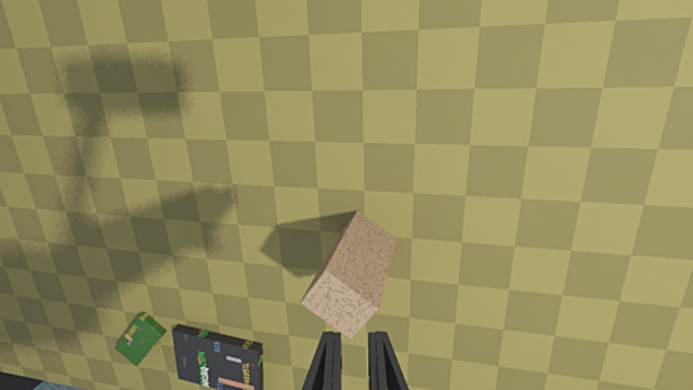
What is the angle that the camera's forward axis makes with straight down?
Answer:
approx. 24°
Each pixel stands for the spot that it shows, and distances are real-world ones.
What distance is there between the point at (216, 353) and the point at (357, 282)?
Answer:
approx. 24.9 cm
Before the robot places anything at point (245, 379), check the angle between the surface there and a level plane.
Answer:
approx. 0°
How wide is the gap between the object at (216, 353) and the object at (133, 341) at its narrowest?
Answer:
approx. 1.6 cm
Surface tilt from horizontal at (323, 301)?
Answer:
approx. 0°
